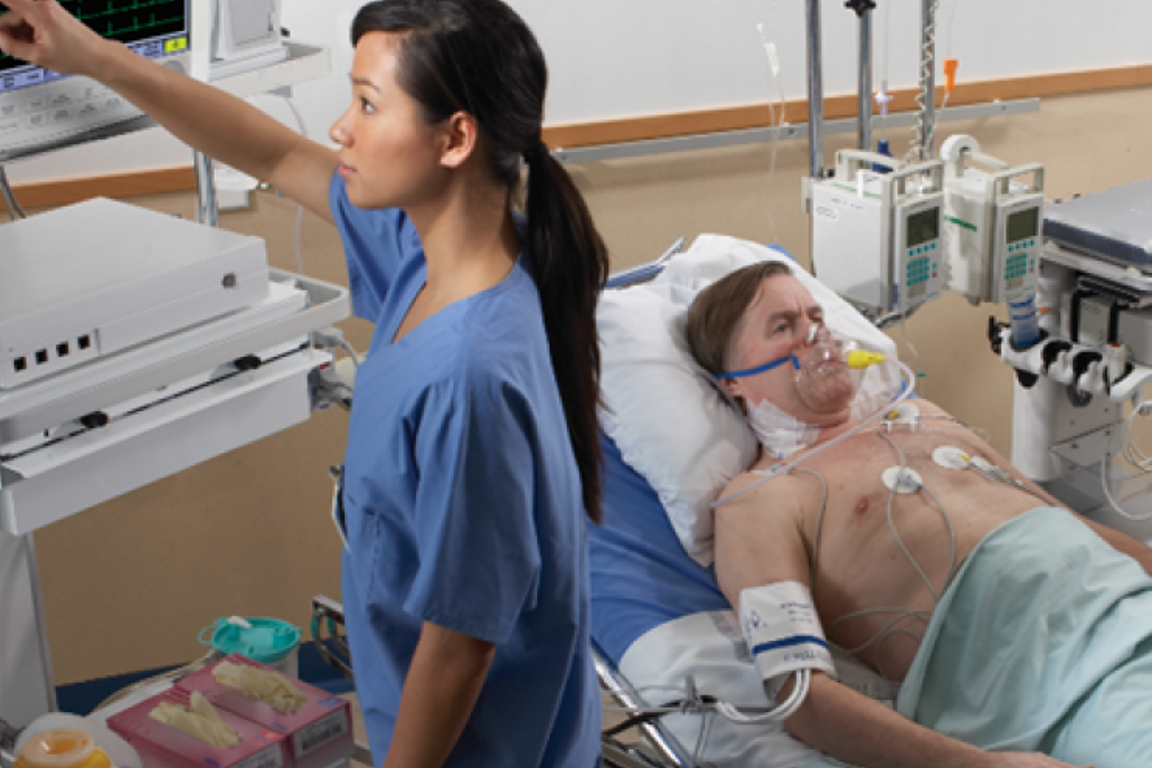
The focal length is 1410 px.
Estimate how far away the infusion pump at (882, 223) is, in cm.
238.7
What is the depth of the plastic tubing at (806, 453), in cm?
231.8
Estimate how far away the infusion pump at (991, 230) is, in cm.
237.7
